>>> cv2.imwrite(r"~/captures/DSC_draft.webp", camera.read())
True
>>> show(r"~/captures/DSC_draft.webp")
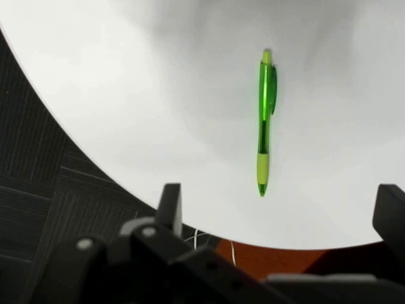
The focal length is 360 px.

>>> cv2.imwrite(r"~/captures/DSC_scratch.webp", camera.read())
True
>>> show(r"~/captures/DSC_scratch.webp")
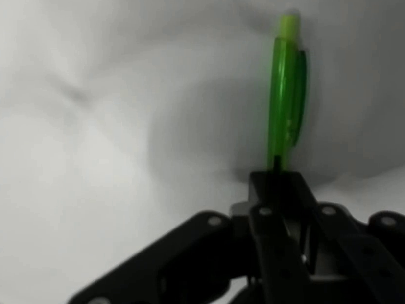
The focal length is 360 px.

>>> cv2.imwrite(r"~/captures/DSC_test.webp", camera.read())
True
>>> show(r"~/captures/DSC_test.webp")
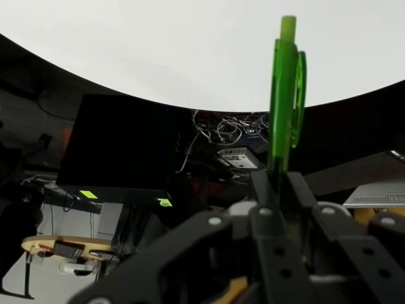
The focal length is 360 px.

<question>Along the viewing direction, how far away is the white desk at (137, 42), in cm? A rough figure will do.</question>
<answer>41 centimeters.</answer>
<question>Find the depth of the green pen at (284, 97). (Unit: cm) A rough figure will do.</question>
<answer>15 centimeters.</answer>
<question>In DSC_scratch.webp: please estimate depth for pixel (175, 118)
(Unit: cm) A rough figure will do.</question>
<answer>16 centimeters.</answer>
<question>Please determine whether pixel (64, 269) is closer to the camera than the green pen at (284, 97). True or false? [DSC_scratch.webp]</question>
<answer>False.</answer>
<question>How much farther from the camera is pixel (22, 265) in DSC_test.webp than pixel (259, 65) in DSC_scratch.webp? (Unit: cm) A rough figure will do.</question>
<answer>243 centimeters.</answer>
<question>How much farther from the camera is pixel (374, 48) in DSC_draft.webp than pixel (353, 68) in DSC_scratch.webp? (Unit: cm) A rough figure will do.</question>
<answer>15 centimeters.</answer>
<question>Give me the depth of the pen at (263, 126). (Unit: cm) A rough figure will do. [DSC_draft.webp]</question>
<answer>33 centimeters.</answer>
